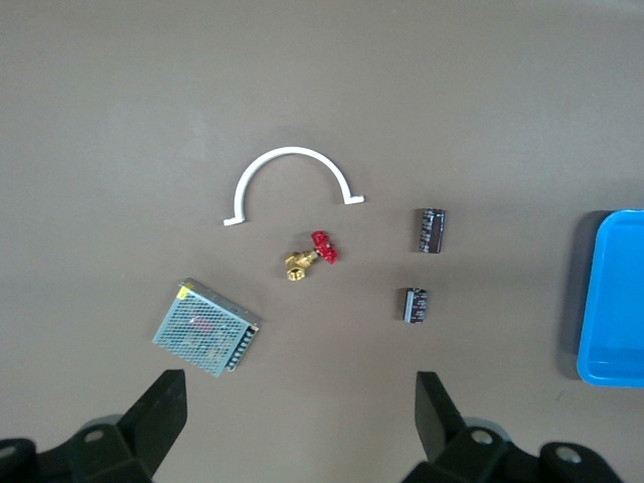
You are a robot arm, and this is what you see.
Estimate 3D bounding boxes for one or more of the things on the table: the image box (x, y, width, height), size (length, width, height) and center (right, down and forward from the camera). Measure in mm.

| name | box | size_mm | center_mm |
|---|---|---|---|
| brass valve | [285, 230, 53, 51] | [77, 46, 46] | [-20, 22, 555] |
| metal power supply | [153, 279, 108, 97] | [126, 115, 34] | [-169, 131, 580] |

